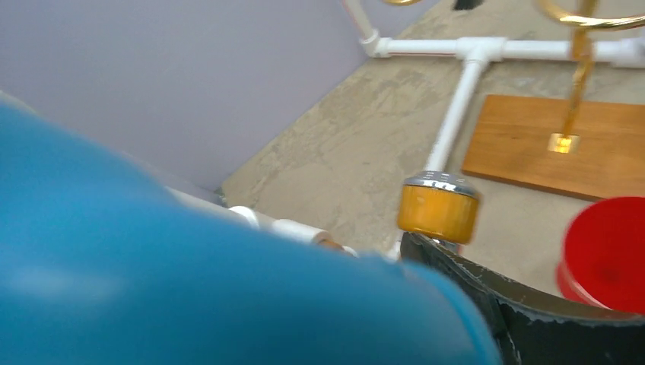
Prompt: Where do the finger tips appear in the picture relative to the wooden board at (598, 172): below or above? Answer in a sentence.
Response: In the picture, the finger tips are below the wooden board at (598, 172).

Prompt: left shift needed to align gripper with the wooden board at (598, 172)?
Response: No

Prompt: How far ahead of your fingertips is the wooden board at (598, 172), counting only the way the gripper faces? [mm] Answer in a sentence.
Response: For the fingertips to be even with the wooden board at (598, 172), the arm must advance 171mm.

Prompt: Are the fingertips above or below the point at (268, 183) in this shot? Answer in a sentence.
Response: In the shot, the fingertips are below the point at (268, 183).

